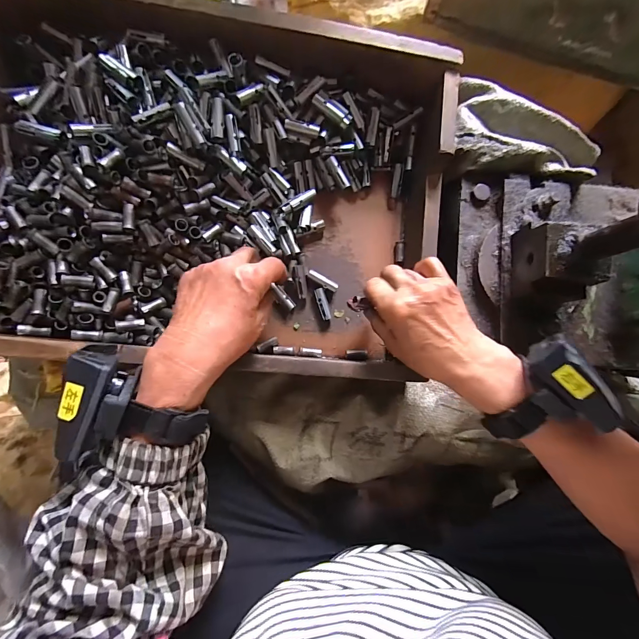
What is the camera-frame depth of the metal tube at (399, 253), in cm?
39.5
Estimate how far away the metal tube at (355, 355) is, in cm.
38.3
